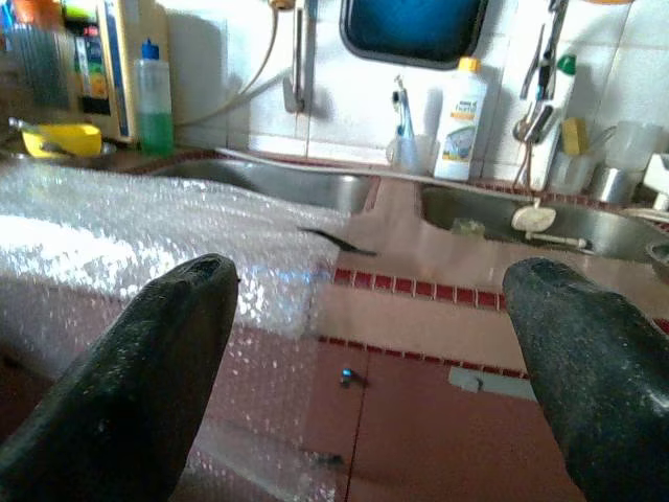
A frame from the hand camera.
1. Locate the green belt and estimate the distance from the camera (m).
green belt not found
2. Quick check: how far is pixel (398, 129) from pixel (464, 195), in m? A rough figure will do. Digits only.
0.18
